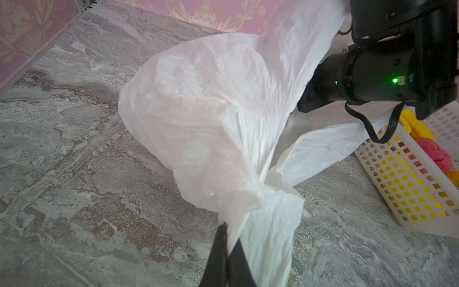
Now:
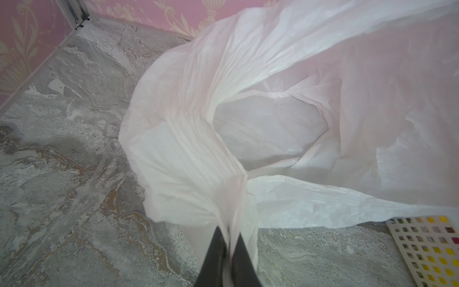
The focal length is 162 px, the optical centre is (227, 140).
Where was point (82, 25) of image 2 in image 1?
[90, 7]
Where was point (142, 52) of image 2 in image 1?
[148, 28]
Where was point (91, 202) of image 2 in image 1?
[121, 126]
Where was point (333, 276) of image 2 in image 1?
[315, 180]
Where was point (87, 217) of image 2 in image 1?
[120, 135]
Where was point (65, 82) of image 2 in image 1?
[85, 44]
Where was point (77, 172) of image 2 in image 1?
[107, 106]
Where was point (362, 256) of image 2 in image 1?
[335, 168]
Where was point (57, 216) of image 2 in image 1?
[94, 133]
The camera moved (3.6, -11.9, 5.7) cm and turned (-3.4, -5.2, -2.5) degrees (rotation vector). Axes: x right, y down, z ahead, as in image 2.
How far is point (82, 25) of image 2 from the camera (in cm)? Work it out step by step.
In image 1: (90, 7)
Lens distortion: small, but non-square pixels can throw off triangulation
Depth by eye ~ 38.1 cm
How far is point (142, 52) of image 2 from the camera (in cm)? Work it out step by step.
In image 1: (148, 28)
Lens distortion: small, but non-square pixels can throw off triangulation
Depth by eye ~ 35.1 cm
